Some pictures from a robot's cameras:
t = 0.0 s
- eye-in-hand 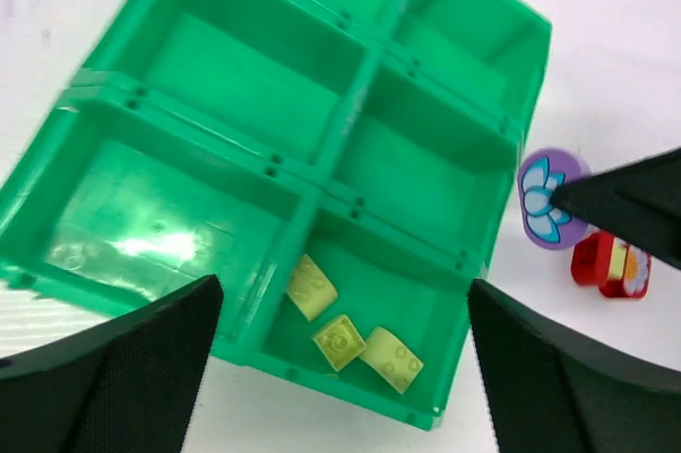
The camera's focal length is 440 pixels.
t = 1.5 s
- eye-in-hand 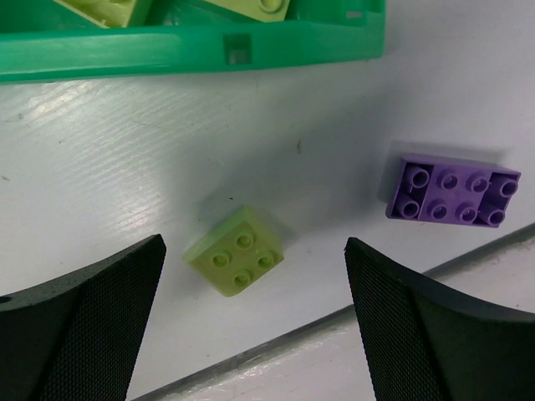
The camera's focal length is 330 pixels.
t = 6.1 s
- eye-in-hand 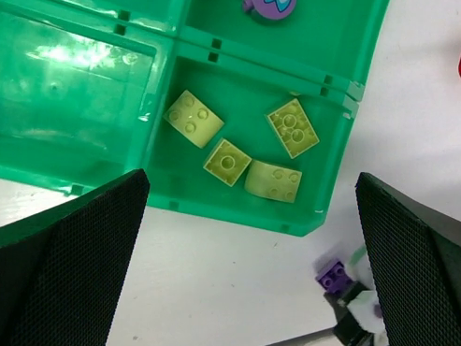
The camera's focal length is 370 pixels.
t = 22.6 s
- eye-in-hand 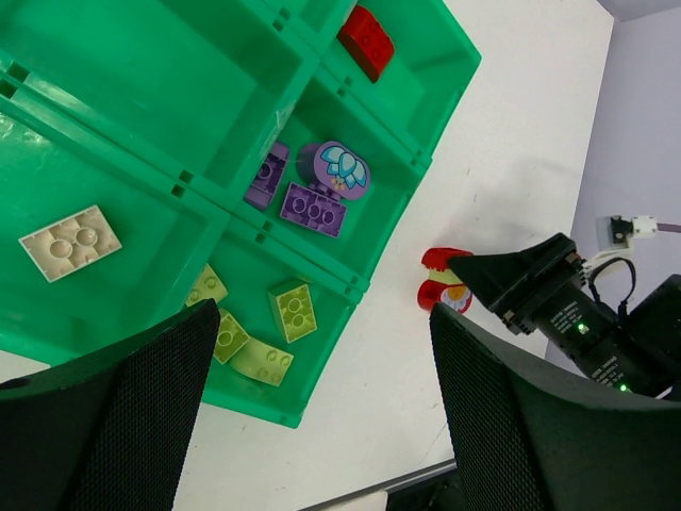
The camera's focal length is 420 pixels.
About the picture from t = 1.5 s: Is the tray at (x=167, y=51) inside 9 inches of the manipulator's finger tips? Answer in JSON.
{"value": true}
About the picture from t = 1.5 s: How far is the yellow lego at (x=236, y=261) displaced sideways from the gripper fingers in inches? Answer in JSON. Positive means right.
{"right_in": -0.4}
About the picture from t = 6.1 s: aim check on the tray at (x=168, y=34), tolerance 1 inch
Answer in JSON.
{"value": false}
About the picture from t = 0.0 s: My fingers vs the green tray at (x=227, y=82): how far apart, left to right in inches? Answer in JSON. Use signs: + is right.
{"right_in": -4.1}
